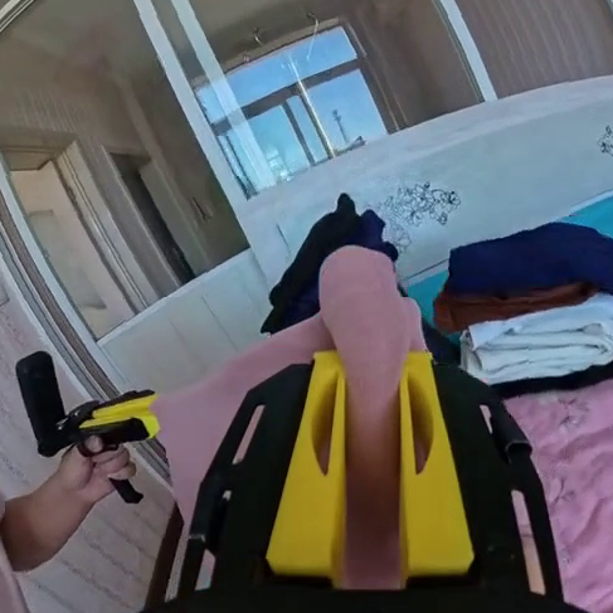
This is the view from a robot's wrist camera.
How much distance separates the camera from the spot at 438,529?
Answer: 5.6 centimeters, roughly.
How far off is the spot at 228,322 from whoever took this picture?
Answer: Somewhere near 159.3 centimeters.
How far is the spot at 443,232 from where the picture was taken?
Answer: Roughly 122.7 centimeters from the viewpoint.
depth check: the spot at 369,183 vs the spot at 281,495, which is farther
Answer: That's the spot at 369,183.
